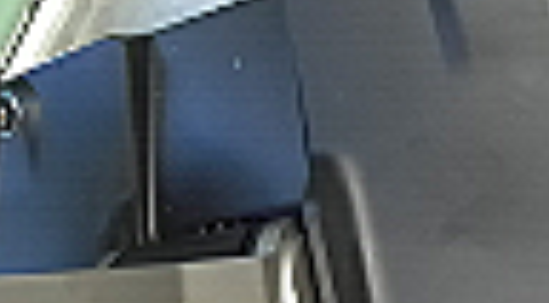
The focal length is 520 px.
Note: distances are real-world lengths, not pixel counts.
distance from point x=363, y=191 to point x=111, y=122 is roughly 294 millimetres
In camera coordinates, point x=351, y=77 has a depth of 449 millimetres.
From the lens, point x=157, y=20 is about 848 millimetres away.
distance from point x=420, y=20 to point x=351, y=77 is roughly 74 millimetres
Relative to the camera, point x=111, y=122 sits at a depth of 565 millimetres.
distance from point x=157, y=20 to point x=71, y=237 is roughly 422 millimetres
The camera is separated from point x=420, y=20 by 434 millimetres.
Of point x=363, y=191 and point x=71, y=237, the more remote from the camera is point x=71, y=237.
